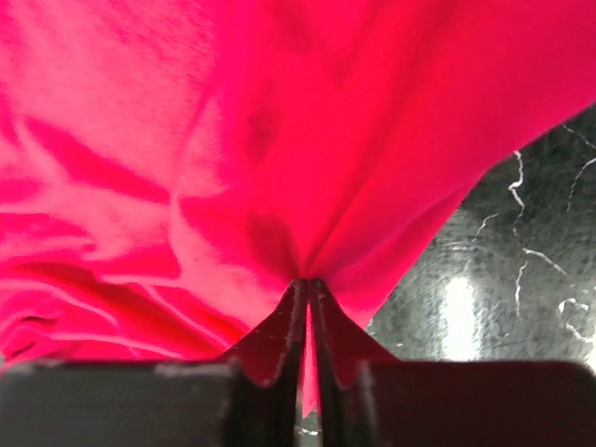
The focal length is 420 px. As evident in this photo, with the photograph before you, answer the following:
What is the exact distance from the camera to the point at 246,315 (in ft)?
0.541

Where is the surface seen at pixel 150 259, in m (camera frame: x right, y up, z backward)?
(-0.059, -0.015, -0.169)

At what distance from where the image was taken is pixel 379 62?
104mm

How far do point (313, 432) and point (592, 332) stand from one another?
0.508 ft

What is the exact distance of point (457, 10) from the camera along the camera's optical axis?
3.62 inches

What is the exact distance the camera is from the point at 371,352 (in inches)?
3.29

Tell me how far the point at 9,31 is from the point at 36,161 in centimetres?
4.5

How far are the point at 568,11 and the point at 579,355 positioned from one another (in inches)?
4.56

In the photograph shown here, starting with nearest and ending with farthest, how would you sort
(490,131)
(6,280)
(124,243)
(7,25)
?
1. (490,131)
2. (7,25)
3. (124,243)
4. (6,280)

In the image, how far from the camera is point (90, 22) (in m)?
0.122

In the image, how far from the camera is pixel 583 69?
92mm

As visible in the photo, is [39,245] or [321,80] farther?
[39,245]

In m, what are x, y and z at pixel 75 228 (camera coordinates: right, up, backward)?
(-0.091, -0.002, -0.173)

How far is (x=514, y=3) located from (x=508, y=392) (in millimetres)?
88

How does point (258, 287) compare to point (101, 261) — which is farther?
point (101, 261)

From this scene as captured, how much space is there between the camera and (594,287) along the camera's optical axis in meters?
0.125

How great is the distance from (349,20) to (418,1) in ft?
0.054

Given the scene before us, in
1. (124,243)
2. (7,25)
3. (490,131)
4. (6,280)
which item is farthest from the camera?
(6,280)

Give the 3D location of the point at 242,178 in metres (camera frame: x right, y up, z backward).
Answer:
(-0.017, 0.014, -0.130)

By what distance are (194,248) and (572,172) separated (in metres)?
0.118

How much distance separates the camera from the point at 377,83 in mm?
106

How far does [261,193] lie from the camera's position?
0.434ft
